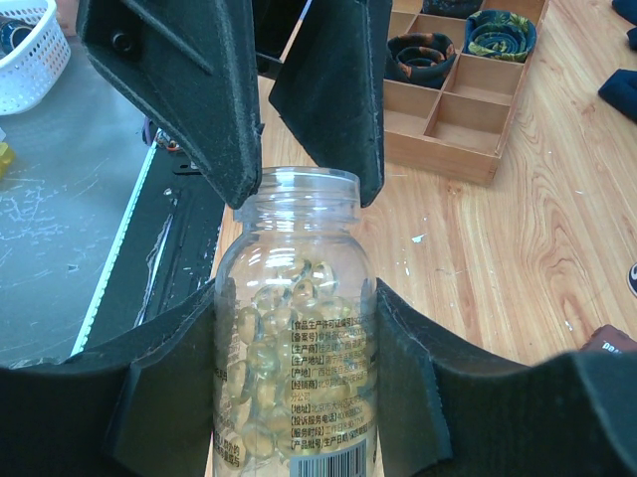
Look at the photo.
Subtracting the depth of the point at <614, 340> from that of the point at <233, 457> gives -0.22m.
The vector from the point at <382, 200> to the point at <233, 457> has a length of 0.38m.
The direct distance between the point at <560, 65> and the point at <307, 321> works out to 0.64m.
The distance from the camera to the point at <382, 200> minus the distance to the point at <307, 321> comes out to 0.36m.
